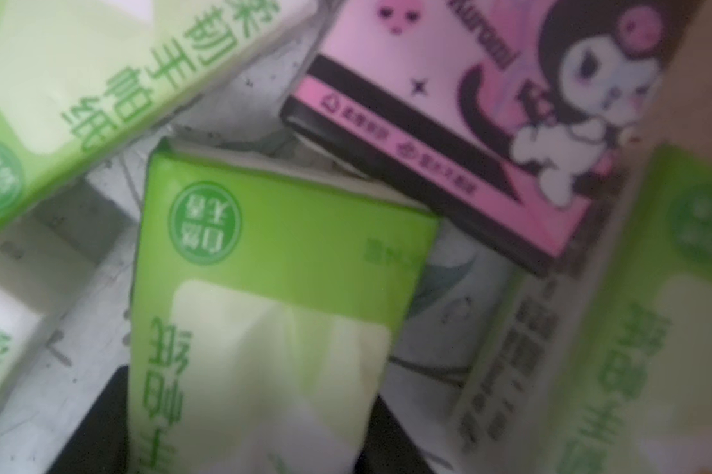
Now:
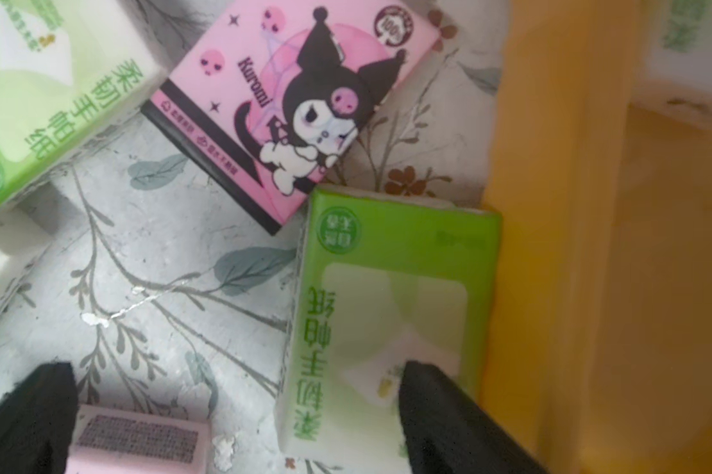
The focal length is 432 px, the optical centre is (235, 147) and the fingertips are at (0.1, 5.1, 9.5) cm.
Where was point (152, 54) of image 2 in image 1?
out of view
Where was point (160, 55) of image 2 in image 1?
out of view
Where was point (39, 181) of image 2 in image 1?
[74, 180]
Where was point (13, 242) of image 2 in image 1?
[45, 290]
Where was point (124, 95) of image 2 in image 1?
[244, 42]
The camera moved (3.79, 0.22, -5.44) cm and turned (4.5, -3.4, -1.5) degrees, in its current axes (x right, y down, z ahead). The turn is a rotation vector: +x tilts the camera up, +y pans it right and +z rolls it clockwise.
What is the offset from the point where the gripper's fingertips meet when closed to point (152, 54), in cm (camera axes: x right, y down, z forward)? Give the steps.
Match in image 1: out of view, so can't triangulate
Depth ≈ 12.6 cm
Right of the camera = (x - centre x) · depth / focal length = (152 - 235) · 12.6 / 432 = -2.4 cm
Down from the camera = (y - centre y) · depth / focal length = (54 - 147) · 12.6 / 432 = -2.7 cm
From the fingertips = (right, down, depth) - fingertips = (-2.4, -2.7, 12.6) - (0.1, 5.1, 9.5) = (-2.5, -7.8, 3.1) cm
If I closed now, would that point be between the fingertips? no
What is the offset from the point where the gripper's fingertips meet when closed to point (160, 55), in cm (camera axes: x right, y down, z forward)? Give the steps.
Match in image 1: out of view, so can't triangulate
Depth ≈ 13.2 cm
Right of the camera ≈ -2.3 cm
Down from the camera ≈ -2.6 cm
From the fingertips = (right, down, depth) - fingertips = (-2.3, -2.6, 13.2) - (0.1, 5.1, 9.5) = (-2.4, -7.7, 3.7) cm
If I closed now, would that point be between the fingertips? no
